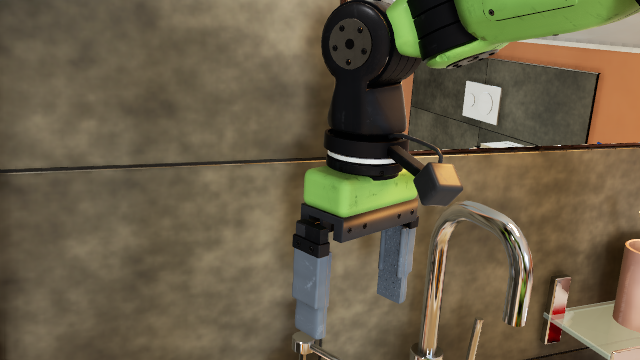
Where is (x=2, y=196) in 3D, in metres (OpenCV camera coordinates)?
(-0.283, 0.015, 0.542)

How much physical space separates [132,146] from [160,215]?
7.5 cm

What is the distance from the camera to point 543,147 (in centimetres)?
77.3

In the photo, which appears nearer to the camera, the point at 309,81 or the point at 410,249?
the point at 410,249

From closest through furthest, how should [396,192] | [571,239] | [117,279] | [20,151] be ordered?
1. [396,192]
2. [20,151]
3. [117,279]
4. [571,239]

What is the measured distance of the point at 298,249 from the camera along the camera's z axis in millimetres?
484

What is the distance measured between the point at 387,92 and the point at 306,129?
17.0cm

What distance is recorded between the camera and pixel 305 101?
24.62 inches

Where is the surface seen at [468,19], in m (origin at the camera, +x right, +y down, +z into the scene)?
(0.095, -0.102, 0.389)

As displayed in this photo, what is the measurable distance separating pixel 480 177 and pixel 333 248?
7.97 inches

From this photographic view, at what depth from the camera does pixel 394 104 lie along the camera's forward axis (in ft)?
1.584

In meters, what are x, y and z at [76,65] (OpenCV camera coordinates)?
(-0.214, -0.101, 0.536)

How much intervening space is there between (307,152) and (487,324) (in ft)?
1.186

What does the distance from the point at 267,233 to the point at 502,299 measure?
349mm

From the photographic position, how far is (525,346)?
84.4cm

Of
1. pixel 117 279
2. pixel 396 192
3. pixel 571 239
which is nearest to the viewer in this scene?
pixel 396 192

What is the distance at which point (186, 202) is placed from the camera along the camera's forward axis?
607 mm

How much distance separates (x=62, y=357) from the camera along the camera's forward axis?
1.974 feet

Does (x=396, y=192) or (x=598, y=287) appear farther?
(x=598, y=287)

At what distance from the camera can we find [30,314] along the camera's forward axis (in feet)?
1.899

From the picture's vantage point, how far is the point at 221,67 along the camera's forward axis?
0.584 m

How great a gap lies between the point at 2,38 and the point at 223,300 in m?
0.328

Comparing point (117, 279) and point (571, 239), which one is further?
point (571, 239)
